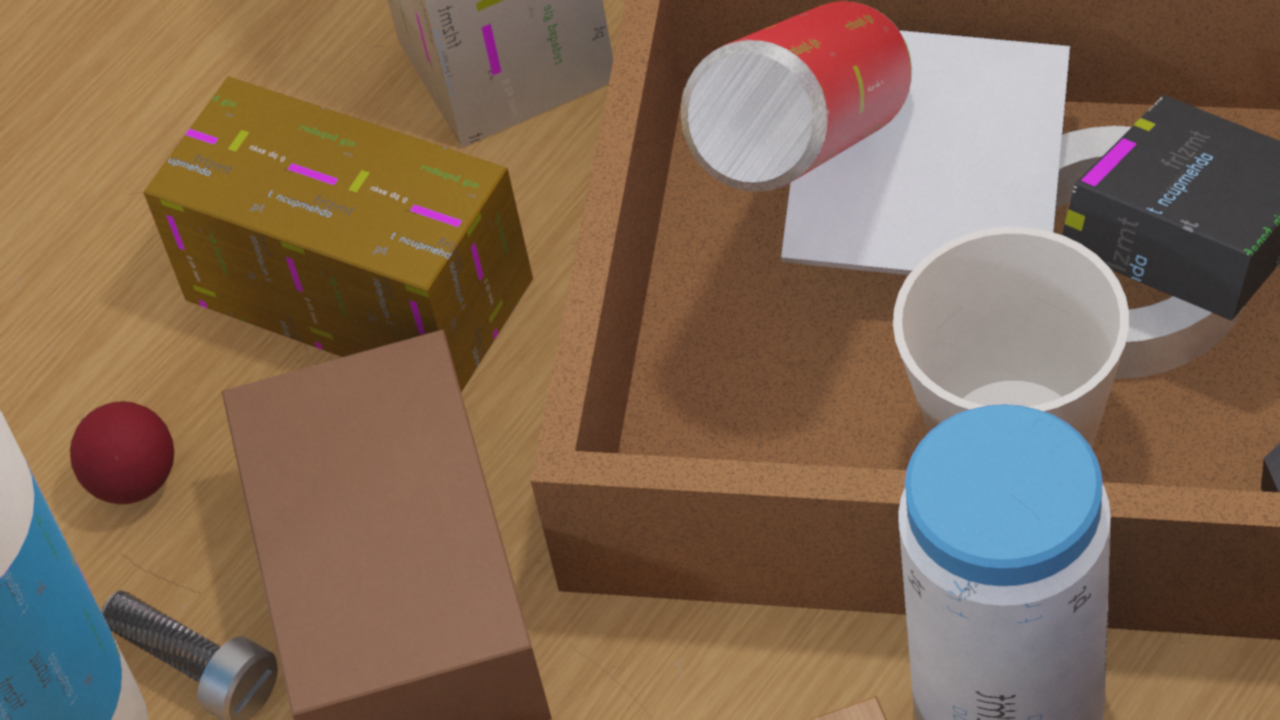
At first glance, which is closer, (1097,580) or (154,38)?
(1097,580)

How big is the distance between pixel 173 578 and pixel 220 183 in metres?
0.154

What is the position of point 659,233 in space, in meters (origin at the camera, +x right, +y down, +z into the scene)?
(0.008, -0.051, 1.210)

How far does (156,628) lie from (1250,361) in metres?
0.424

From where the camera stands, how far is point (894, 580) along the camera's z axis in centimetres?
107.8

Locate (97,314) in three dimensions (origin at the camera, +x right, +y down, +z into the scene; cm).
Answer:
(-22.2, -1.9, 122.2)

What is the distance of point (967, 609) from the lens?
3.133 ft

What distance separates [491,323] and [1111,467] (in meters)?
0.249

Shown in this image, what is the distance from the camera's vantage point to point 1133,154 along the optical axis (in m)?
1.116

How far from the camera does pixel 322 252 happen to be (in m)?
1.135

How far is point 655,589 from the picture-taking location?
1.108m

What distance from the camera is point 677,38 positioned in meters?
1.229

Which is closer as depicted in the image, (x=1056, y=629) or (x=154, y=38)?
(x=1056, y=629)

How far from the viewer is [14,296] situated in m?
1.232

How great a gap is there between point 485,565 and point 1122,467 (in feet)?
0.800

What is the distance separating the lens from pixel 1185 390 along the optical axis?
3.729 ft

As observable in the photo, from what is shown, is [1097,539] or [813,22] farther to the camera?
[813,22]
